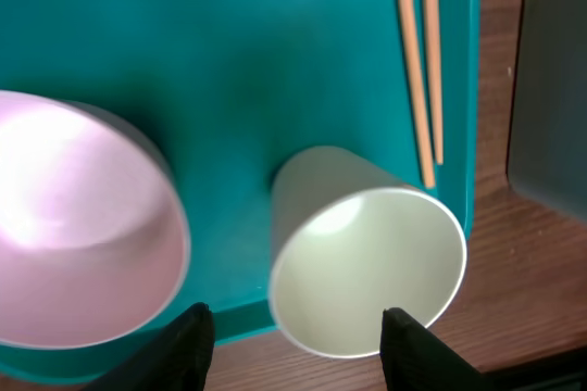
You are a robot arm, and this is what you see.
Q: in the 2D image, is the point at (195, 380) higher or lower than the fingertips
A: lower
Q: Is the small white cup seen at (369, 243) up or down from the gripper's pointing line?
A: down
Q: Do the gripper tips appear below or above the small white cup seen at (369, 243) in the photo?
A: below
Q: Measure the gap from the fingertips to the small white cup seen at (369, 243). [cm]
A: ~10.0 centimeters
